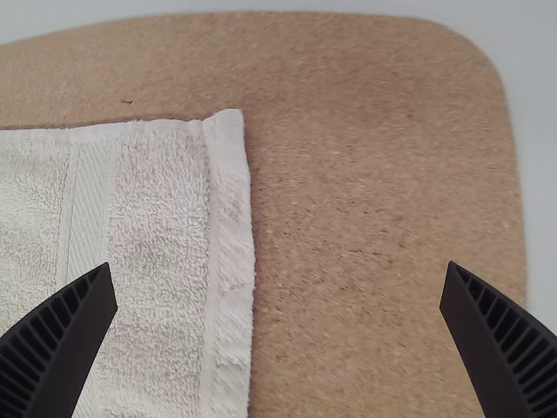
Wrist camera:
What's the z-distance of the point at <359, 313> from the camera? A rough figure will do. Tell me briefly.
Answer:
The point at <359, 313> is at a depth of 18 centimetres.
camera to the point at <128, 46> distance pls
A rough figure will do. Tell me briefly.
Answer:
The point at <128, 46> is at a depth of 22 centimetres.
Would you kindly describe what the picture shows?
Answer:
A white terry cloth lies on a brown, cork-like surface, with two dark, ridged gripper fingers reaching in from the lower left and lower right.
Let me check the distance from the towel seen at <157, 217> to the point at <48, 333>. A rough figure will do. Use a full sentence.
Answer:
The point at <48, 333> lies at a distance from the towel seen at <157, 217> of about 10 centimetres.
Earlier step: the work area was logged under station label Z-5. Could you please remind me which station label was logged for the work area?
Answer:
The work area was logged under station label Z-5.
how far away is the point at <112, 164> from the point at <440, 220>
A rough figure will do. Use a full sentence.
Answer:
The distance separating the point at <440, 220> and the point at <112, 164> is roughly 14 centimetres.
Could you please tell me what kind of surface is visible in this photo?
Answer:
It is a brown, speckled surface that looks like cork, with rounded corners and a pale grey area beyond it.
